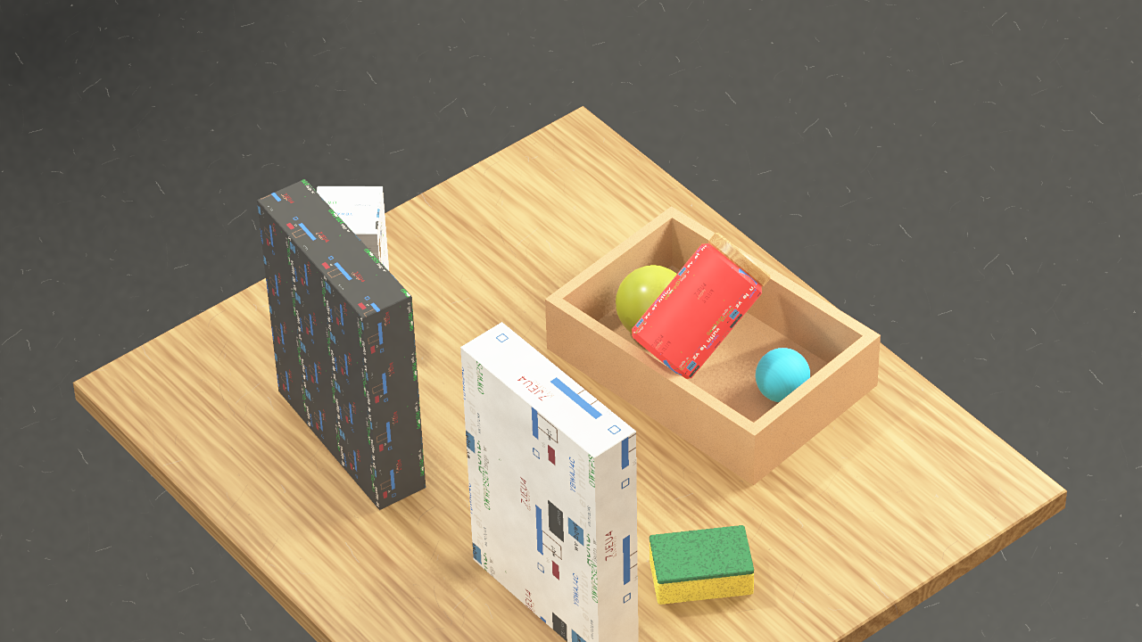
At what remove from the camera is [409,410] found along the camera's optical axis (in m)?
3.55

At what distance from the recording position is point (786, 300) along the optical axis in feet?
12.30

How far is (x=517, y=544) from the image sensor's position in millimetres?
3467

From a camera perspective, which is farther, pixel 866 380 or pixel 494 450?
pixel 866 380

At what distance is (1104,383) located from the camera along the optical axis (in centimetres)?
466.3

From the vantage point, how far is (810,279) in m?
4.82

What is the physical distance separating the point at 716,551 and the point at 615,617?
0.15 m

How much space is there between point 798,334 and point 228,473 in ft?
2.08

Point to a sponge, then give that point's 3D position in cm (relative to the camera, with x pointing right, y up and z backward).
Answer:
(701, 564), at (13.2, -24.6, -350.6)

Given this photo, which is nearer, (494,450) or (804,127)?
(494,450)

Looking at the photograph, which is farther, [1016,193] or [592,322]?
[1016,193]

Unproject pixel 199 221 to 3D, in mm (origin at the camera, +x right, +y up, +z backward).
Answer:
(-526, 141, -4931)

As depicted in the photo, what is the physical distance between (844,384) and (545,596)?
428mm

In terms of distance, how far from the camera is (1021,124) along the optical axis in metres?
5.04

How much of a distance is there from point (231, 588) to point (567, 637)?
1.05 m

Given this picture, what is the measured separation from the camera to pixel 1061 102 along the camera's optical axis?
5.08 meters

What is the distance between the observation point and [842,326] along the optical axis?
370.0 centimetres

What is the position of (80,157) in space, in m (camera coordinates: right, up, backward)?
(-0.709, 0.237, -5.035)
